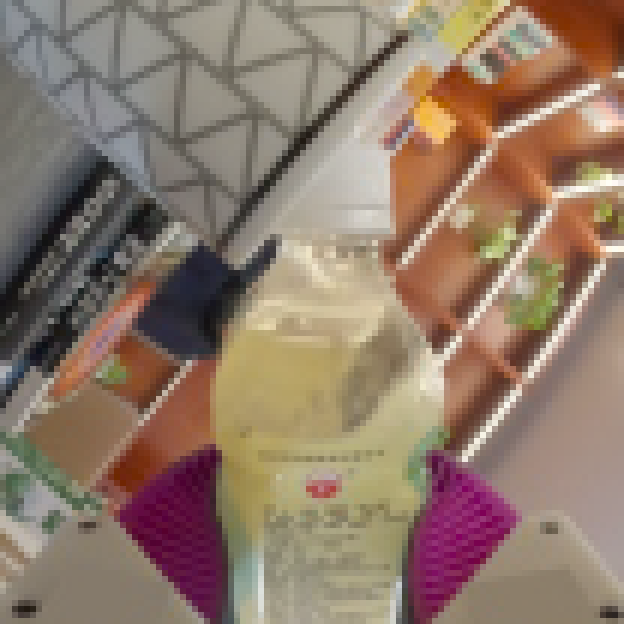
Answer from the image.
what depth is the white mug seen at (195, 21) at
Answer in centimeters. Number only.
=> 9.2
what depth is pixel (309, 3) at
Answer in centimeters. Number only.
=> 9.5
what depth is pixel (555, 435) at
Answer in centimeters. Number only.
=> 228.0
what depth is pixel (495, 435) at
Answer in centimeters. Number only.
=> 249.2
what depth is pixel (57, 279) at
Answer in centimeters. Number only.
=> 26.2
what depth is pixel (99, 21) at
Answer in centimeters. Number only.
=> 9.3
